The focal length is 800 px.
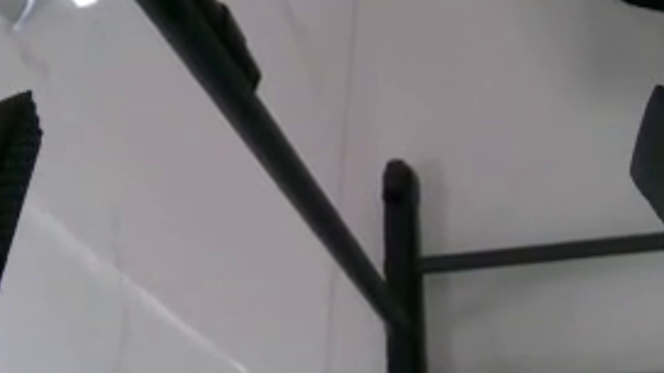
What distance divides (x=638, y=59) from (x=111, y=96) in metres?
0.719

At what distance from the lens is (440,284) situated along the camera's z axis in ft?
2.837

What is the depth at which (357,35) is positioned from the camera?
3.515 ft

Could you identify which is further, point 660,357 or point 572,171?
point 572,171

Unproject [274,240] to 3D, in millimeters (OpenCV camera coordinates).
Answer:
(-70, 64, 954)

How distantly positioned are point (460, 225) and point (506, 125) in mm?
137

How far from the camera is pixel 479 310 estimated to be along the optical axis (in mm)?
839

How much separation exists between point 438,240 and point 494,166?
0.108 metres

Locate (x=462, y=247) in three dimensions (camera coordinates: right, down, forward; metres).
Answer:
(0.140, 0.065, 0.877)

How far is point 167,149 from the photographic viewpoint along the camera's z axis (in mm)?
1073

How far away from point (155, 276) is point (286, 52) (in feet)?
1.177

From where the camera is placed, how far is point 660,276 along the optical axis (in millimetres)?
802

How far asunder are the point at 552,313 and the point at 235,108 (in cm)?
47.2

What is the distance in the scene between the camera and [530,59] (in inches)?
38.10

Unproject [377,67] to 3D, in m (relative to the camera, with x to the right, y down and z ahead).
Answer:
(0.058, -0.157, 1.036)

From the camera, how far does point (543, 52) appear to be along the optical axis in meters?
0.967

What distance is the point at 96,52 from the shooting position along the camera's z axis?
3.978 feet

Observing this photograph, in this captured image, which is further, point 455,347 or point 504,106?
point 504,106

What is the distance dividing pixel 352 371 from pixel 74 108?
0.606 metres

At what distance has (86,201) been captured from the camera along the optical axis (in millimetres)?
1070
